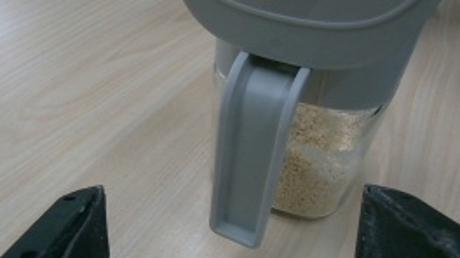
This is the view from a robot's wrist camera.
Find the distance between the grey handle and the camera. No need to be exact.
About 115 millimetres.
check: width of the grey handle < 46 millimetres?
yes
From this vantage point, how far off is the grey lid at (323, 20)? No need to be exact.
That's 98 millimetres.
